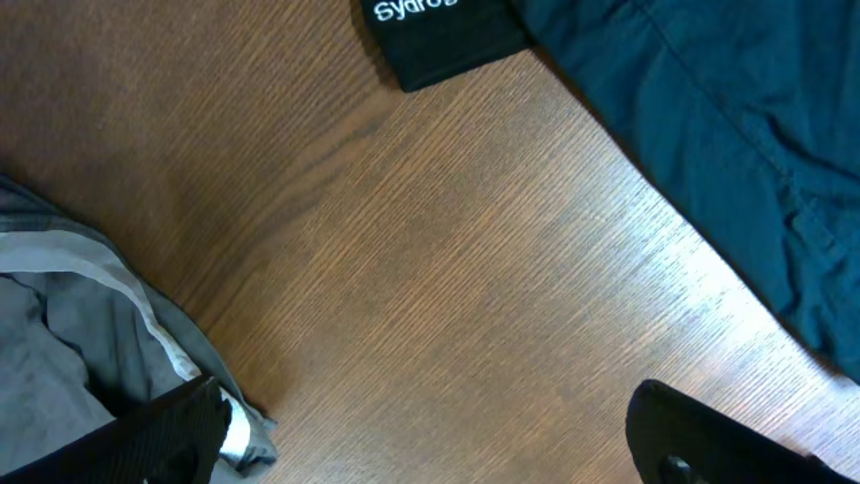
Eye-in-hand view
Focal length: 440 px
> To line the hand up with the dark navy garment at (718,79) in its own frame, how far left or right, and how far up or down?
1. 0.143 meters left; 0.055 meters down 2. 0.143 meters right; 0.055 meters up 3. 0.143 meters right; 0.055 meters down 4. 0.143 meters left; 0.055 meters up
2
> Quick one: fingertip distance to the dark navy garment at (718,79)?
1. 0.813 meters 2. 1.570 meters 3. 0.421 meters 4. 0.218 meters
4
